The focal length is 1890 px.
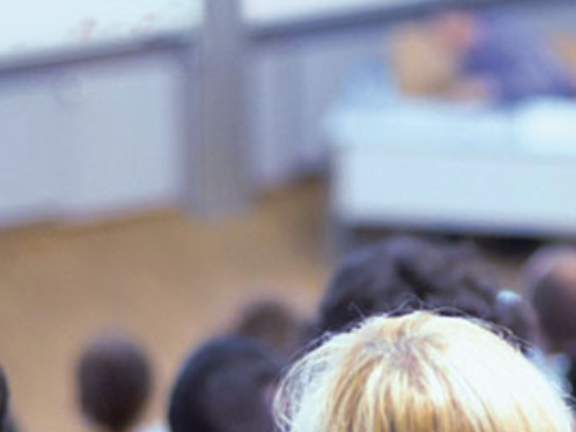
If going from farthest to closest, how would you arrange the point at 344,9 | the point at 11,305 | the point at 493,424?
the point at 11,305, the point at 344,9, the point at 493,424

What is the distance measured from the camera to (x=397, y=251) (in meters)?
3.00

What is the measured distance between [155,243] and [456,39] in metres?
1.30

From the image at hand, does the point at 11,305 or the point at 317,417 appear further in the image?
the point at 11,305

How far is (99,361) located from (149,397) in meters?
0.15

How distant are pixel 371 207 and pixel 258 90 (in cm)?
74

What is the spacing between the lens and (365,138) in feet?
21.4

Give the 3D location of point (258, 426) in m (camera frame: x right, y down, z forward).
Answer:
(-0.04, 0.30, 2.67)

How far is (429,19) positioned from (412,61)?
158 mm

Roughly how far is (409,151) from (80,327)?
1.28 metres

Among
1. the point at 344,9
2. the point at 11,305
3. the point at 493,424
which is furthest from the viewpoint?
the point at 11,305

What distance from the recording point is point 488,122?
6491 millimetres

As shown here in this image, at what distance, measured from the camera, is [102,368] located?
394 cm

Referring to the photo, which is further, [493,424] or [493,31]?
[493,31]

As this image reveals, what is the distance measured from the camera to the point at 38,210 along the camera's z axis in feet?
22.7

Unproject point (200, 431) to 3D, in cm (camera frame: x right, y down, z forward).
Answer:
(-12, 30, 266)

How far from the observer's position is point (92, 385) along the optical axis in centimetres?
393

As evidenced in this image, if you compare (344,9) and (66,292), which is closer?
(344,9)

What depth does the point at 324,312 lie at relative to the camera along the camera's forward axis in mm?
2961

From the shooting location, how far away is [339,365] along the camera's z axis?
1.58 meters

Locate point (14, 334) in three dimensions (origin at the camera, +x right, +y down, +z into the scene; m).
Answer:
(-0.89, 0.39, 6.12)

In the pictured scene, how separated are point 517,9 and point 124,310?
6.29 ft

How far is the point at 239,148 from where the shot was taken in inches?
274
